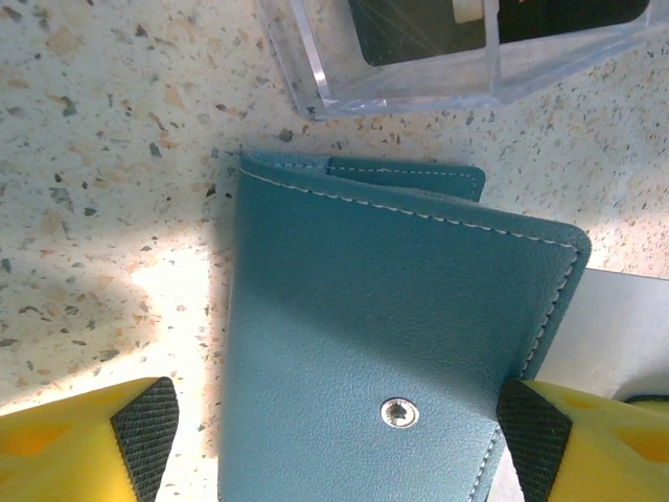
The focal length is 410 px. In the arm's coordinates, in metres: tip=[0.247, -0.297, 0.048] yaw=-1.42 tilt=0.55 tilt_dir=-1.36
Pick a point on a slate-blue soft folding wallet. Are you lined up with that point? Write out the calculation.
Slate-blue soft folding wallet: at (366, 314)
Where the gripper would land: (325, 381)
Error right in the image ≈ 0.009 m
Error up in the image ≈ 0.019 m
Image right, in the arm's axes = (cos(yaw), sin(yaw)) = (cos(-1.42), sin(-1.42)) = (0.150, -0.989)
Image up, in the arm's axes = (-sin(yaw), cos(yaw)) = (0.989, 0.150)
Move = error right × image right + error up × image up = 0.009 × (0.150, -0.989) + 0.019 × (0.989, 0.150) = (0.020, -0.006) m
Goal = tip + move = (0.247, -0.297) + (0.020, -0.006) = (0.267, -0.303) m
Length of the move = √(0.020² + (-0.006)²) = 0.021 m
Lined up (within 0.02 m)? 0.021 ≥ 0.02, so no
